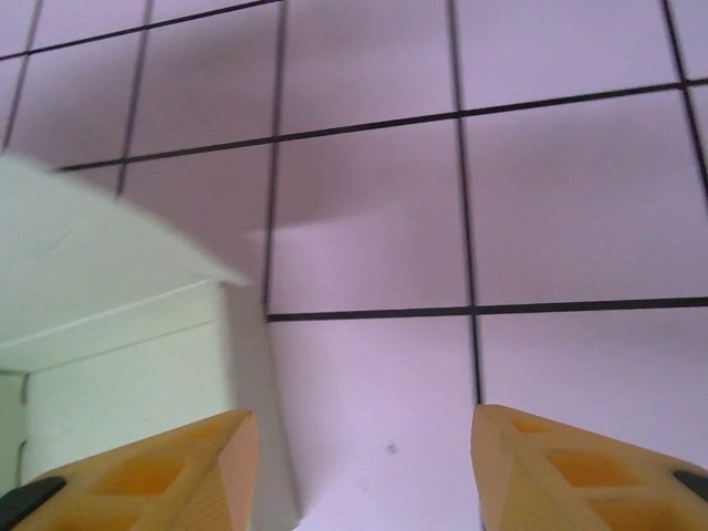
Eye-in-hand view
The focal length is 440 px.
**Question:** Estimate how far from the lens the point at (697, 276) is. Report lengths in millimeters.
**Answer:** approx. 176 millimeters

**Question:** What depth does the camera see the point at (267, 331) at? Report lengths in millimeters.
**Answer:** approx. 215 millimeters

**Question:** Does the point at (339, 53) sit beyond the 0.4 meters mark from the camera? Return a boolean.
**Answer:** false

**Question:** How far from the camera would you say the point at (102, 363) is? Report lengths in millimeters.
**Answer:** approx. 232 millimeters

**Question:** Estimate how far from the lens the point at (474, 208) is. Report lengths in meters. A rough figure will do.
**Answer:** approx. 0.21 meters

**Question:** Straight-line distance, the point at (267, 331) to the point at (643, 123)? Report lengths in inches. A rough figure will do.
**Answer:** approx. 8 inches

